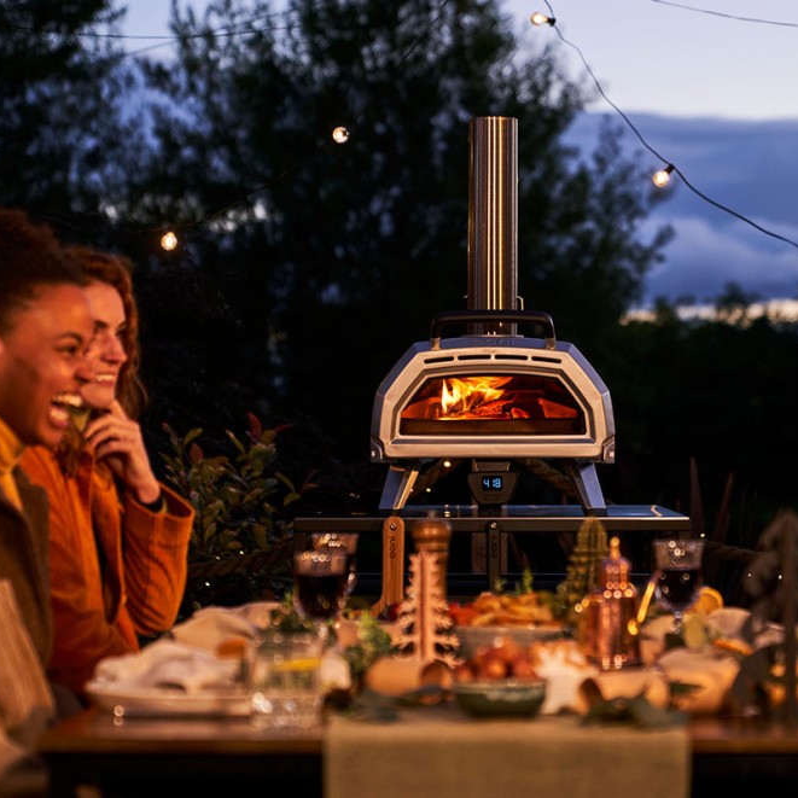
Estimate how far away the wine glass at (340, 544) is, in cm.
293.0
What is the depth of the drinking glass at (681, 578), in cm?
275.0
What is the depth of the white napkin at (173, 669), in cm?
212.5
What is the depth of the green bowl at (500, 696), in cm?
193.5
